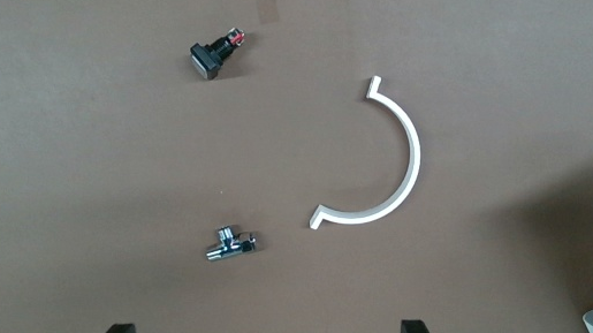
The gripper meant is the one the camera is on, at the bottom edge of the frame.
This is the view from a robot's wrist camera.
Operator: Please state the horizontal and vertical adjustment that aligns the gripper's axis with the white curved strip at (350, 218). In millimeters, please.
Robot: 71 millimeters to the right, then 36 millimeters down.
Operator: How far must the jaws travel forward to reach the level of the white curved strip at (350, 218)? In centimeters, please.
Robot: 36.7 centimeters.
